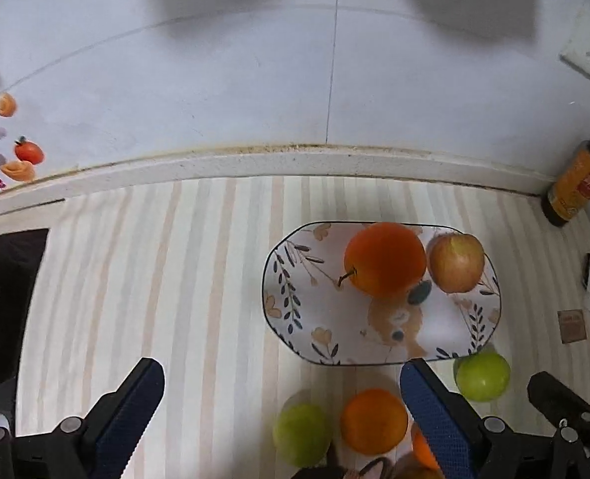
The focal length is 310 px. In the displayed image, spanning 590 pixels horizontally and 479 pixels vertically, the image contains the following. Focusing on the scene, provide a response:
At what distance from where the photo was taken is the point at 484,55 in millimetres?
227

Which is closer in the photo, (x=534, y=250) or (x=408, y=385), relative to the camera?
(x=408, y=385)

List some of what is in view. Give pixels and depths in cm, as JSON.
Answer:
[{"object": "striped counter", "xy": [179, 294], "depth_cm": 31.9}]

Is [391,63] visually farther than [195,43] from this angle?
Yes

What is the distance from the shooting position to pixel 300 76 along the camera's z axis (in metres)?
0.279

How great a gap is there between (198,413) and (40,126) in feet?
1.352

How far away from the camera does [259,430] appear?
25.0cm

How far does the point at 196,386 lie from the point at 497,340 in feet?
1.129

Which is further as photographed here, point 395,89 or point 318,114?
point 318,114

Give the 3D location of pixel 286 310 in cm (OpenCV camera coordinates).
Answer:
(-0.8, 7.1, 29.6)

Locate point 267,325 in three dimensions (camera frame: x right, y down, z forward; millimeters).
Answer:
(-28, 89, 303)

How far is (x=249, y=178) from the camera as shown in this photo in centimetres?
39.6

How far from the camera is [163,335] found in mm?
296

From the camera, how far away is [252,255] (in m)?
0.342

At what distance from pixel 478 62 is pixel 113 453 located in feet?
1.280

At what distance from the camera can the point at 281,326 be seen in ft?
0.921

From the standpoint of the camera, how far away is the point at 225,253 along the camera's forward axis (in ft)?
1.128

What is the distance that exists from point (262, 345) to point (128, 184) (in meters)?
0.300
